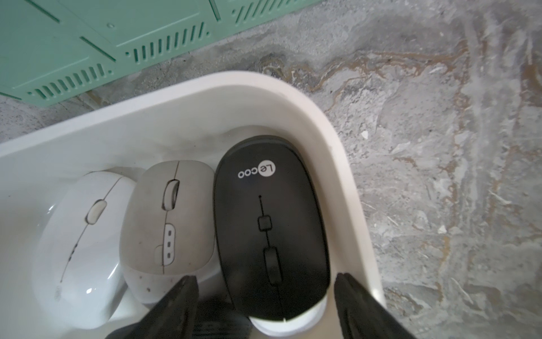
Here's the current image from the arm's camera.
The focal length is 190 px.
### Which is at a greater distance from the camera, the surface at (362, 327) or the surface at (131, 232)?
surface at (131, 232)

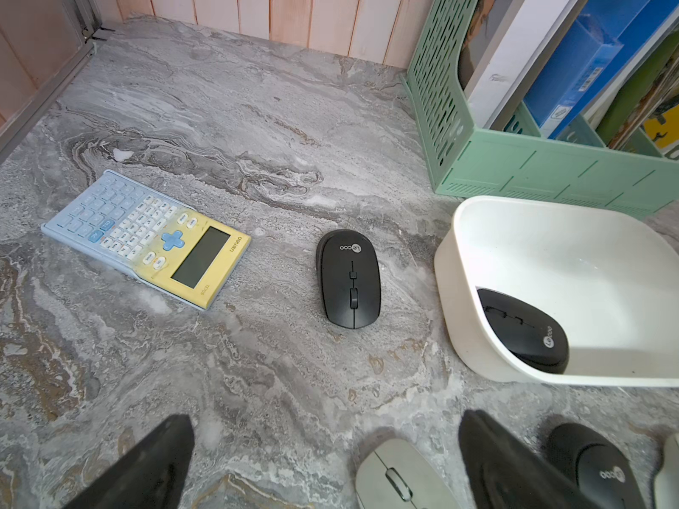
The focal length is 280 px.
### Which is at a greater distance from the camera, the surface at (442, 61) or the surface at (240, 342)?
surface at (442, 61)

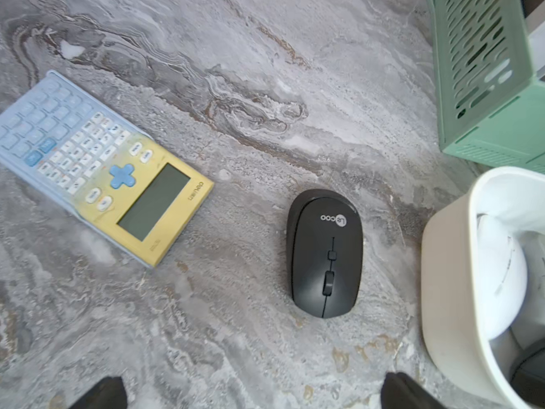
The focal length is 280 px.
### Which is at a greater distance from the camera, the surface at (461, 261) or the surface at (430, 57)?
surface at (430, 57)

